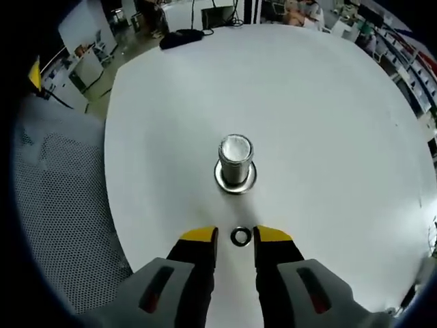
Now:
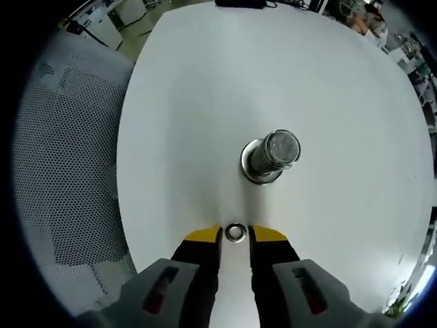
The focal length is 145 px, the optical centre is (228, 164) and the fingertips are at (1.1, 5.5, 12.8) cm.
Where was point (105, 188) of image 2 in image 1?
[110, 250]
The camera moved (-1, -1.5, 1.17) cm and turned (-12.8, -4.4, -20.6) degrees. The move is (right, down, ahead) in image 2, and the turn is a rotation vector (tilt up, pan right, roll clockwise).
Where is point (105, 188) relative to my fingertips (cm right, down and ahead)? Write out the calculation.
In image 1: (110, 250)
Lens distortion: too large to triangulate
Estimated depth ≈ 14.0 cm
Right of the camera ≈ -16.5 cm
Down from the camera ≈ 3.3 cm
Offset = (right, down, depth) − fingertips = (-16.5, 3.3, 14.0) − (1.1, 5.5, 12.8) = (-17.6, -2.2, 1.2) cm
If I closed now, would that point be between the fingertips? no
